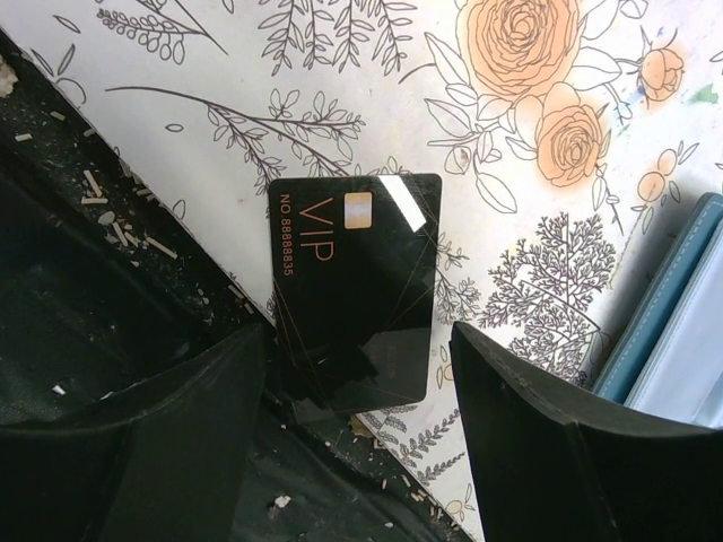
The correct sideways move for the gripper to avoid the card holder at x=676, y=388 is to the left.
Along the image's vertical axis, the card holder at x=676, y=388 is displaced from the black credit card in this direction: down.
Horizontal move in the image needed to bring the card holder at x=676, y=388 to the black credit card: left.
